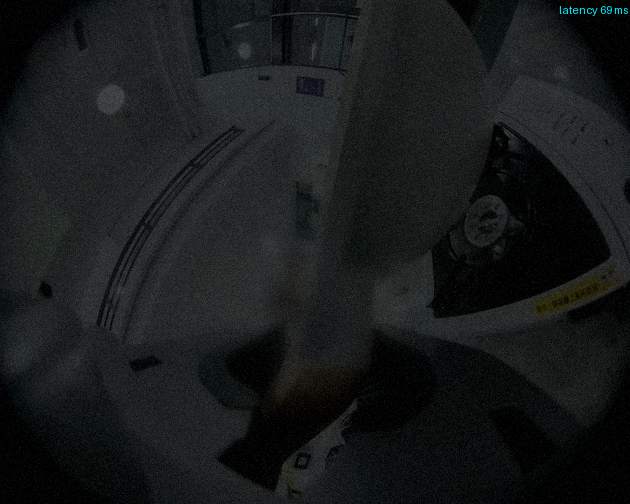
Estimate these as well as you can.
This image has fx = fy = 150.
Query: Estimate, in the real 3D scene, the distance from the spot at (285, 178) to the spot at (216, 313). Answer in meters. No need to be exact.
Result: 3.4
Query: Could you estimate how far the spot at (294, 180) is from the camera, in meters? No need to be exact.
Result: 3.5
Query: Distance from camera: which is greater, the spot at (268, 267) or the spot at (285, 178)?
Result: spot at (268, 267)
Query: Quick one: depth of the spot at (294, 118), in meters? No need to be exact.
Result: 2.1
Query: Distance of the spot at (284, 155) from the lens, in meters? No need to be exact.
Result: 2.8
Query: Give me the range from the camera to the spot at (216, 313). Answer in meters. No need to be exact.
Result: 2.5
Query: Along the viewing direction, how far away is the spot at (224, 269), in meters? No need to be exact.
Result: 2.5
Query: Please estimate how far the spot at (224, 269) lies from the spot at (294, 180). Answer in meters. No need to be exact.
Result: 2.6
